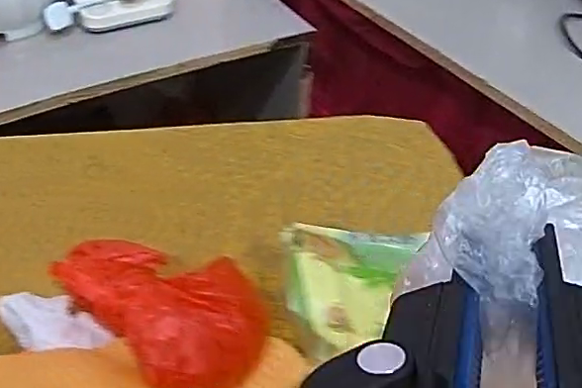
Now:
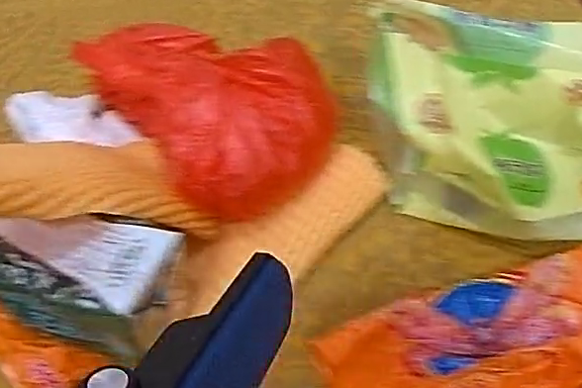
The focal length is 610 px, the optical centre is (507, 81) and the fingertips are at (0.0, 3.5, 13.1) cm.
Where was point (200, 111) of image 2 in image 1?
[162, 328]
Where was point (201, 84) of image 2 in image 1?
[161, 307]
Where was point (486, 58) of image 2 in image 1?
[375, 268]
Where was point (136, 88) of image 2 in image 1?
[109, 306]
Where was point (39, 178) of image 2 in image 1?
out of view
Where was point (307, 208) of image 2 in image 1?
out of view
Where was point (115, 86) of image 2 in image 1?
[91, 302]
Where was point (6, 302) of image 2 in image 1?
out of view
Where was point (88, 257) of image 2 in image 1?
out of view
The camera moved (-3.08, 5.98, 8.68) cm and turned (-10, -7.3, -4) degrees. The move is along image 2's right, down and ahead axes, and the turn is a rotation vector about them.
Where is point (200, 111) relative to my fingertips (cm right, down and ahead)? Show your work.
Match in image 1: (162, 328)
Lens distortion: too large to triangulate
Estimated depth: about 23.3 cm
Right of the camera: about -12.9 cm
Down from the camera: about 1.2 cm
From the fingertips = (right, down, depth) - fingertips = (-12.9, 1.2, 23.3) - (0.0, 3.5, 13.1) = (-12.9, -2.3, 10.2) cm
If I closed now, would that point be between the fingertips? no
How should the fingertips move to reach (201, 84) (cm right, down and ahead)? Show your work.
Match in image 1: (161, 307)
Lens distortion: too large to triangulate
Estimated depth: about 24.0 cm
Right of the camera: about -13.2 cm
Down from the camera: about 0.1 cm
From the fingertips = (right, down, depth) - fingertips = (-13.2, 0.1, 24.0) - (0.0, 3.5, 13.1) = (-13.2, -3.4, 10.9) cm
If I closed now, would that point be between the fingertips? no
